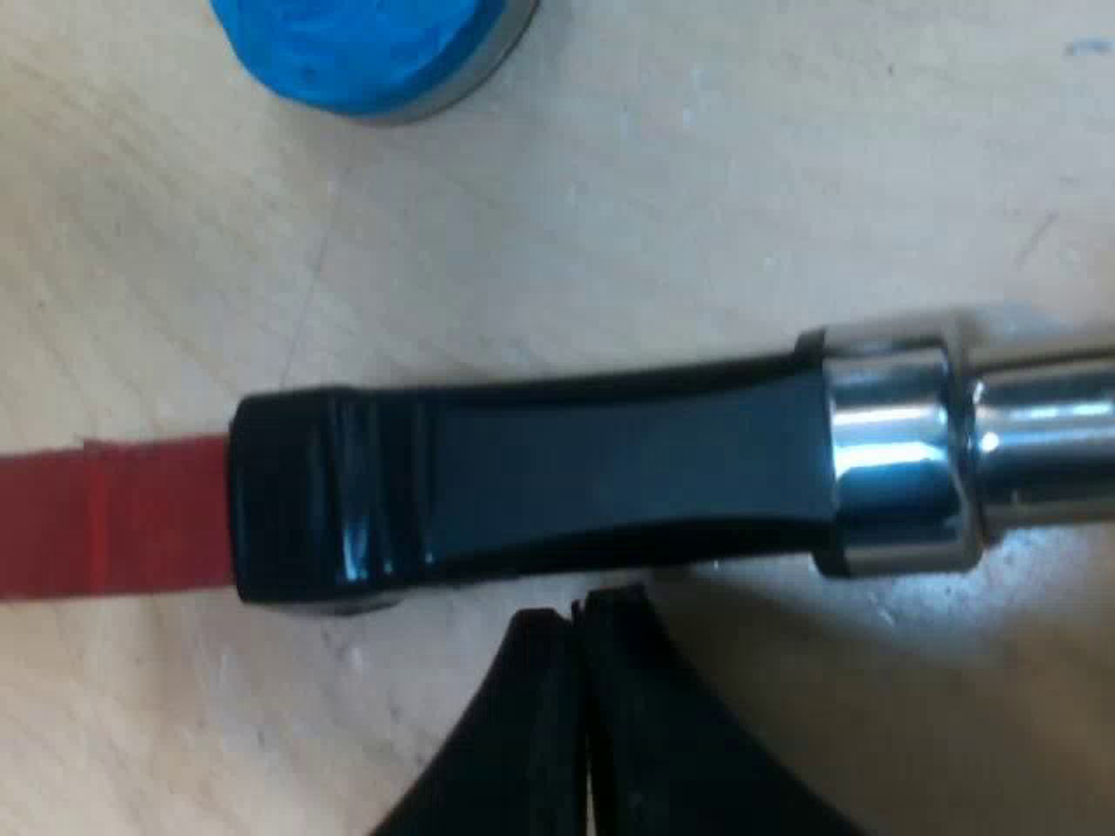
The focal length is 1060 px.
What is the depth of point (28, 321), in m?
0.18
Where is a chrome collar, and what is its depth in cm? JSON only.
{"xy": [889, 453], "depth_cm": 9.8}
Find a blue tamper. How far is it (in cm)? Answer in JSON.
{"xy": [366, 44], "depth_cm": 13.7}
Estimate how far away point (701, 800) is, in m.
0.07
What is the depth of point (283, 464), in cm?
12.4
